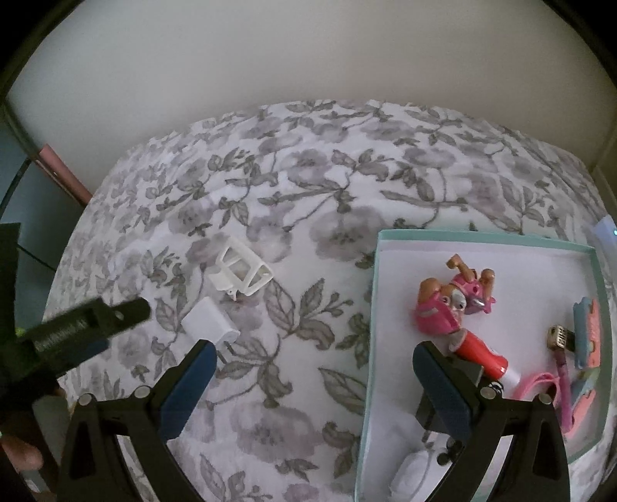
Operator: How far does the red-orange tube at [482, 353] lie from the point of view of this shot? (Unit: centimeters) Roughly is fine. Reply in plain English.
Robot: About 13cm from the camera.
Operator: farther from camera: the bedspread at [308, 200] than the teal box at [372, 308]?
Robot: yes
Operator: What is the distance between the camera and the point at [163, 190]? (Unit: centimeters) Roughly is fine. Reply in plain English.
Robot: About 34cm from the camera.
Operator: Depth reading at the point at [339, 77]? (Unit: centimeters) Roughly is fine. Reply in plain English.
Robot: It's roughly 33cm from the lens.
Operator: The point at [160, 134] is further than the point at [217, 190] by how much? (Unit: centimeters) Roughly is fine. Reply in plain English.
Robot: Close to 19cm.
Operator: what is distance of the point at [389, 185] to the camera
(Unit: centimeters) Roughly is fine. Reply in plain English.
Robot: Depth: 24cm.
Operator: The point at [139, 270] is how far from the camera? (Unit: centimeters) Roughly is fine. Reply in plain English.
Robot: About 27cm.
